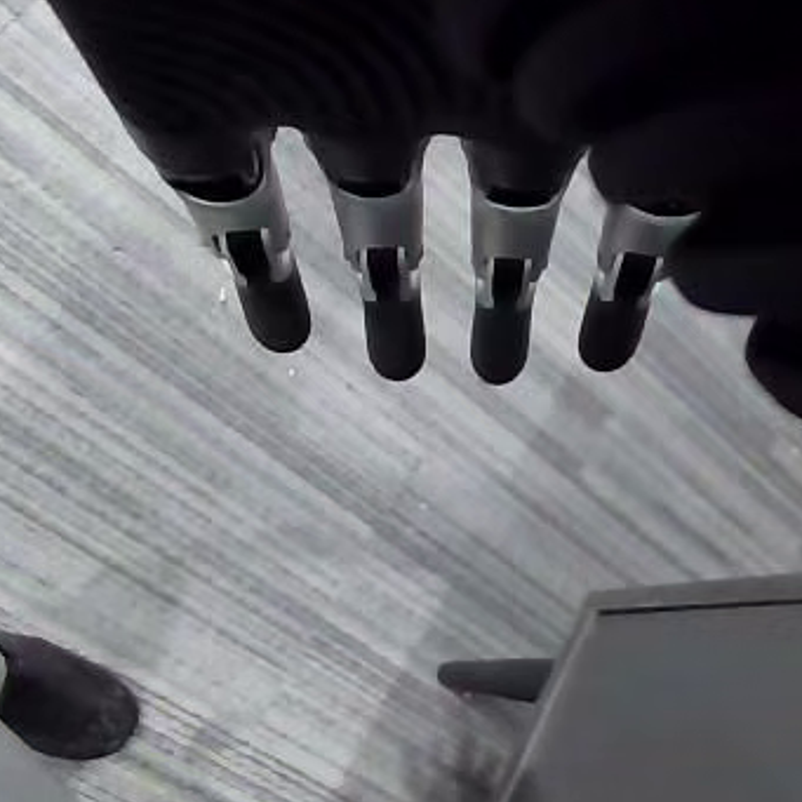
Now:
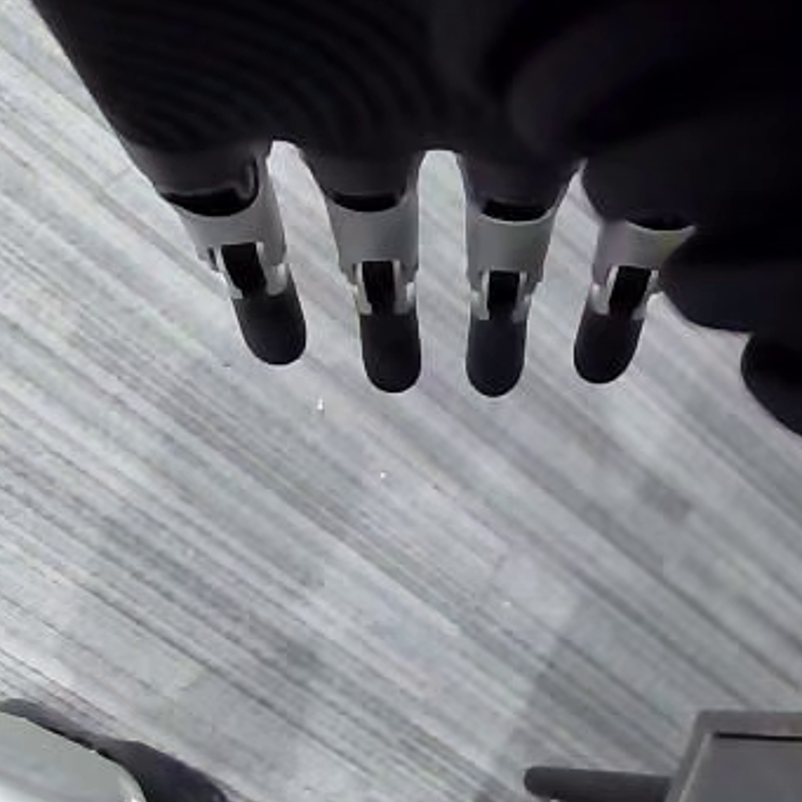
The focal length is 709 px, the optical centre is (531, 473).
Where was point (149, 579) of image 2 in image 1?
[39, 473]
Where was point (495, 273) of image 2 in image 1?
on the gripper
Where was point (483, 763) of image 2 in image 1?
[397, 659]
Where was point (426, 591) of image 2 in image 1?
[339, 492]
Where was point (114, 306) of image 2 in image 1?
out of view
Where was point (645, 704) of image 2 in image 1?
[560, 604]
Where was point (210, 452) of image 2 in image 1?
[103, 343]
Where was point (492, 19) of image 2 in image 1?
on the gripper
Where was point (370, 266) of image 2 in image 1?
on the gripper
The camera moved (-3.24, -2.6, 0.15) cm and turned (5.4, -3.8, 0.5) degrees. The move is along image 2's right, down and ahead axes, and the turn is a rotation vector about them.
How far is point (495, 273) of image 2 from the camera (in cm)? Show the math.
Match in image 1: it moves with the camera, so can't triangulate
Depth ~ 16.1 cm
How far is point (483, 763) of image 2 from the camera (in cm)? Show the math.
Match in image 1: (397, 659)
Lens distortion: small
Corrected for the turn = (397, 659) rotated by (-5.4, 3.8, -0.5) degrees = (444, 731)
Shift in x = 444 - 483 = -39 px
Pixels from centre = 444 - 531 = -87 px
Depth = (focal length * move right - pixels from centre * move ahead) / shift = (709 * (-3.24) - (-87) * 0.15) / (-39) = (-2297.16 - (-13.05)) / (-39) = -2284.11 / (-39) = 58.6 cm
